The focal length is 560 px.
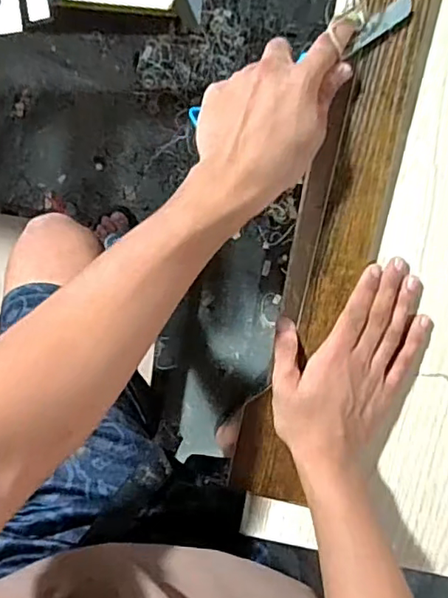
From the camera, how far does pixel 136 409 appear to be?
64.5 centimetres

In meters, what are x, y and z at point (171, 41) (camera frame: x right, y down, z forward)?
(-0.123, -0.607, 1.365)

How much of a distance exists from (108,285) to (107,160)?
1.118m

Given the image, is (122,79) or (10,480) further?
(122,79)

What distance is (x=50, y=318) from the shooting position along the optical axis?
14.19 inches

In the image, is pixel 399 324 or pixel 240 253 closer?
pixel 399 324

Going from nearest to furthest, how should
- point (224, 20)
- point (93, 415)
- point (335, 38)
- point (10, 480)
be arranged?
point (10, 480), point (93, 415), point (335, 38), point (224, 20)

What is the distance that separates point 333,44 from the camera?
45.2 cm

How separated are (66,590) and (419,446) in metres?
0.335

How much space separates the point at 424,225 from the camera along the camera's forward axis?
0.500m

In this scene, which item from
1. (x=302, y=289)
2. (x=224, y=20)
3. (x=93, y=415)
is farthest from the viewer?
(x=224, y=20)

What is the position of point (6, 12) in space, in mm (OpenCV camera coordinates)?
(-217, -283, 579)

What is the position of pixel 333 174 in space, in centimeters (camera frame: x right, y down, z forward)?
(9.6, -10.8, 49.4)

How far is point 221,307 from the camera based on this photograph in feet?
4.676

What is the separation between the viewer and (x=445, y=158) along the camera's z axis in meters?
0.494

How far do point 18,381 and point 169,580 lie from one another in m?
0.208

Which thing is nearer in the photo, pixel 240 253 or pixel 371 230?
pixel 371 230

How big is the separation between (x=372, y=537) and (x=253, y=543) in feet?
0.525

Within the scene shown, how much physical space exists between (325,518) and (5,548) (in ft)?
0.912

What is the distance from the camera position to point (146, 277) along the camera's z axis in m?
0.388

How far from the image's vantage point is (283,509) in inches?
21.01

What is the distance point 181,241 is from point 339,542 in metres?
0.263

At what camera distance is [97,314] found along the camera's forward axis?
36.8 cm
